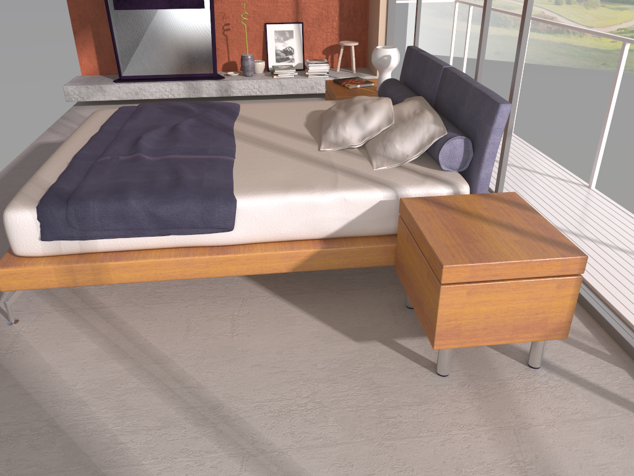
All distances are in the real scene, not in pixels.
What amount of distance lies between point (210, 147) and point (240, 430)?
168 cm

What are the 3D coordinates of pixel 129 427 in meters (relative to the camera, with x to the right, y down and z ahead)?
(-0.71, 0.71, 2.06)

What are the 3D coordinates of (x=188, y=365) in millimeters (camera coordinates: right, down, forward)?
(-555, 549, 2371)

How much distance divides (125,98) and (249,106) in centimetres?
281

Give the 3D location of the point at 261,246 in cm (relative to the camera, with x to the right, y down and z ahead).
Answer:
(-27, 4, 267)

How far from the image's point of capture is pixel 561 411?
83.5 inches

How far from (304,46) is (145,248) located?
15.8ft

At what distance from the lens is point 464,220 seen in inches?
91.5

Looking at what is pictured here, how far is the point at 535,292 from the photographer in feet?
6.89

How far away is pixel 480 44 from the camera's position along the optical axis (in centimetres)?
375

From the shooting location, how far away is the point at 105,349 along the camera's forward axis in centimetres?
247

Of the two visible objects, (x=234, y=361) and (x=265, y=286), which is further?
(x=265, y=286)

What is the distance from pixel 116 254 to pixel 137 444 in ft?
3.16

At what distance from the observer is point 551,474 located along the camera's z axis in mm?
1866

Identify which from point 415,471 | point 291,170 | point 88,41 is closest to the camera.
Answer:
point 415,471

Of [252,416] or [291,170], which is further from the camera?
[291,170]

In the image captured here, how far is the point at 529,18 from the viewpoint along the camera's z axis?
3200mm

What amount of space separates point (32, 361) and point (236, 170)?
1.30 meters

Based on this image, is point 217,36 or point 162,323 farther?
point 217,36

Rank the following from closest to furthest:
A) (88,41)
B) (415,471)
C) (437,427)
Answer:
(415,471) < (437,427) < (88,41)

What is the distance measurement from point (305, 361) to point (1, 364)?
1.32 meters

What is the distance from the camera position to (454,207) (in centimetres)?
245

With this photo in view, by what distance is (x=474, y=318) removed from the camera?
2.12 meters
